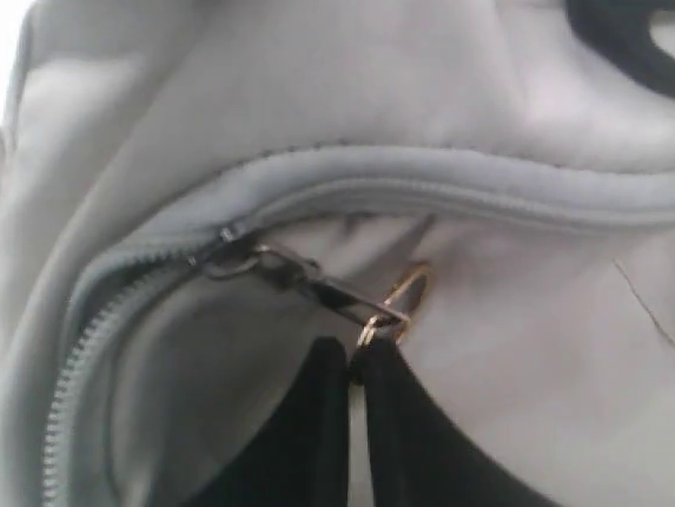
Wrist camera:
How far from the camera would you say point (444, 440) is?
A. 0.02 m
B. 0.04 m
C. 0.08 m
C
How far is point (328, 422) located from point (669, 376)?
A. 0.11 m
B. 0.38 m
C. 0.21 m
C
Not the pixel distance, the real one: how far is point (238, 479) from point (323, 343)?
A. 0.02 m
B. 0.05 m
B
